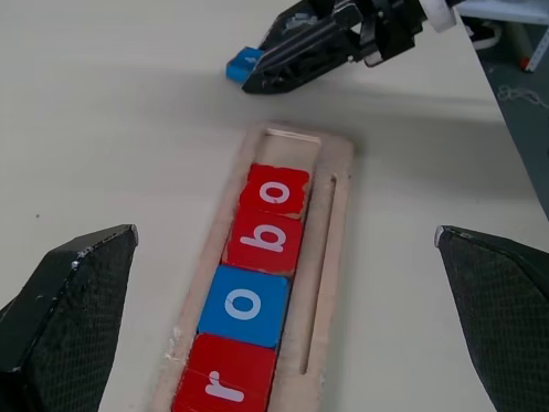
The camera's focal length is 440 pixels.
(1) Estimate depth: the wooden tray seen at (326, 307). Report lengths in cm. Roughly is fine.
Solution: 18 cm
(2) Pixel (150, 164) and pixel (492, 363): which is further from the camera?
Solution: pixel (150, 164)
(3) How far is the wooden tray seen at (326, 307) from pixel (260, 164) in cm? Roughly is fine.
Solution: 9 cm
